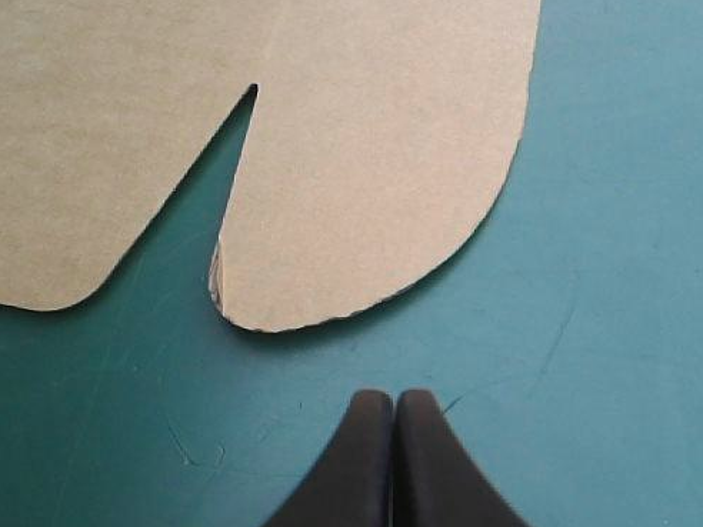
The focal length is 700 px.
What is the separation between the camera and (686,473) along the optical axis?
21.2cm

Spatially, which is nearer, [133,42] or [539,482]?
[539,482]

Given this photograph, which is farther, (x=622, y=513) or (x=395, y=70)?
(x=395, y=70)

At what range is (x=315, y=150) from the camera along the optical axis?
25.3 cm

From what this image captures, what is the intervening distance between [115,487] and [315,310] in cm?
7.9

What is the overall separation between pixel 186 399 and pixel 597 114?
0.18 metres

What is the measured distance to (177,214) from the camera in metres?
0.25

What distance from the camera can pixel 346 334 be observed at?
23.0 cm

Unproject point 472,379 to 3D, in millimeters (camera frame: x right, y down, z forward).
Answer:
(38, 37, 224)

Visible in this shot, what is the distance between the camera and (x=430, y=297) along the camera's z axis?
0.23 m

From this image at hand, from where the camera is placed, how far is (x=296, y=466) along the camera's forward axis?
0.21 meters

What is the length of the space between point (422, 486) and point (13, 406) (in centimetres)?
17.7

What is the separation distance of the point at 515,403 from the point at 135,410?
0.12m

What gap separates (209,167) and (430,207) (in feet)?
0.26

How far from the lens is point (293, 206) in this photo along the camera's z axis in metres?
0.24

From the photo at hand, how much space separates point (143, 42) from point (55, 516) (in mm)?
168

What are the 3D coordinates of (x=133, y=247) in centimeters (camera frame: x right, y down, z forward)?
(-7.3, -0.5, 24.1)

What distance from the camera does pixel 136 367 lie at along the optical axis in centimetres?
22.7

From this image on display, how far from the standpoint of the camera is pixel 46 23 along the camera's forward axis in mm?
274

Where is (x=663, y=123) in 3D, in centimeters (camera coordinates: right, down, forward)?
(11.5, -5.2, 25.6)
